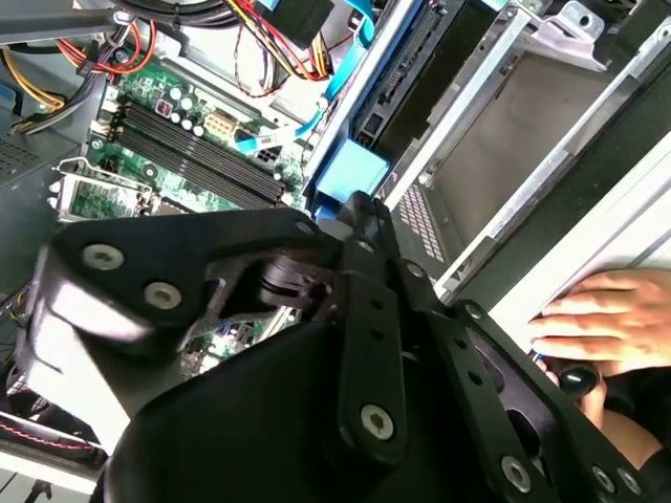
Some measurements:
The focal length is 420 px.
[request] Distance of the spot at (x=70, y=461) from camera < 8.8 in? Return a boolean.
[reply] False
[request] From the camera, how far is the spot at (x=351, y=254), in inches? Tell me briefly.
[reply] 4.5 in, roughly.
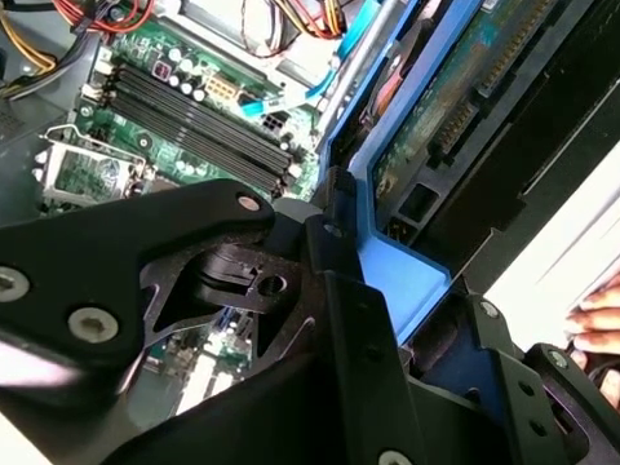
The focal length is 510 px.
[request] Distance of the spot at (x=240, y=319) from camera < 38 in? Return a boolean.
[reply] True
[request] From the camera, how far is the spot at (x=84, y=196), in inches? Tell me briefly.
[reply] 15.7 in, roughly.
